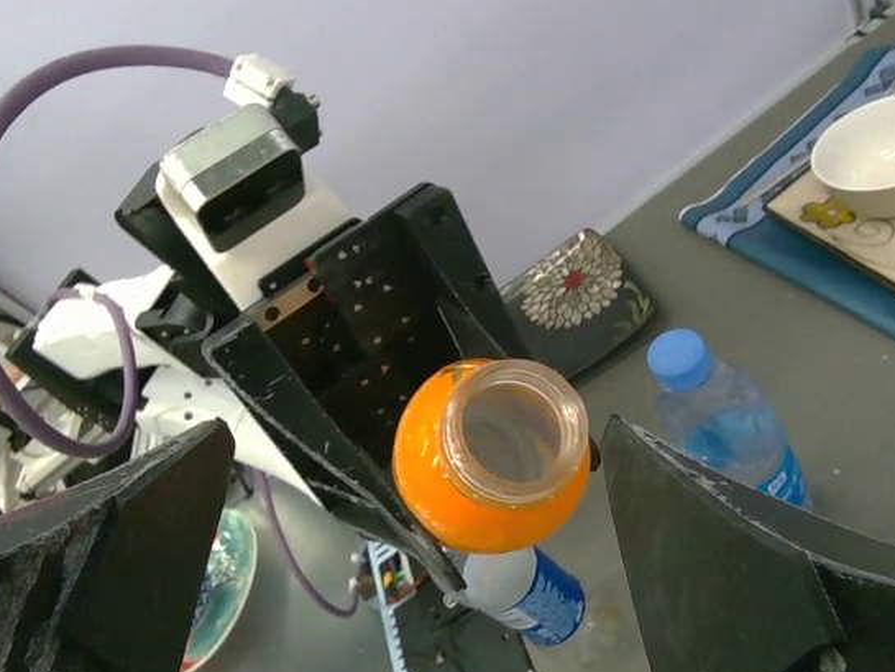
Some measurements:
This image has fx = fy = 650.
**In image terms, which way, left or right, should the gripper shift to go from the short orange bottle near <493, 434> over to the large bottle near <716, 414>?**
Right.

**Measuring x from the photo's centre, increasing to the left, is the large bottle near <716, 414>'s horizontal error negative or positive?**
Negative.

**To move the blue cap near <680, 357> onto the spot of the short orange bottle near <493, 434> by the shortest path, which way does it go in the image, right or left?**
Left.

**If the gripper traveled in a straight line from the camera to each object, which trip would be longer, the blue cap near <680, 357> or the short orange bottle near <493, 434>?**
The blue cap.

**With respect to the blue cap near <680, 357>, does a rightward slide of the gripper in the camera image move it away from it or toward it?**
Toward it.

